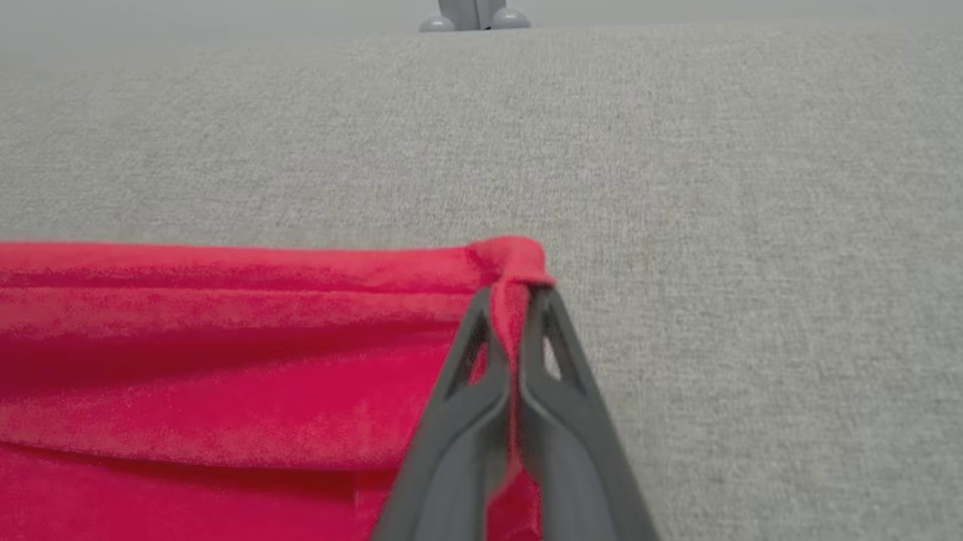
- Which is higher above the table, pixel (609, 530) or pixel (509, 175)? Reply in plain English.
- Pixel (609, 530) is higher.
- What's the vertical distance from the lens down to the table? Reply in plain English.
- The camera is at 13.9 cm.
